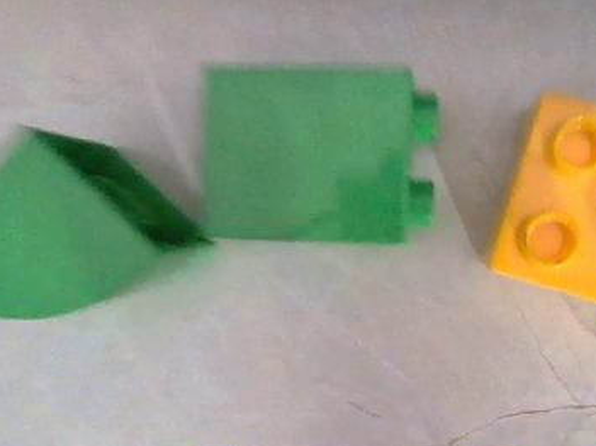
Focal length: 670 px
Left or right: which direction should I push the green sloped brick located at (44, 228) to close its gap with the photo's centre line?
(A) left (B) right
B
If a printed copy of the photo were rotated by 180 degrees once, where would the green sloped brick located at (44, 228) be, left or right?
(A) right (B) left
A
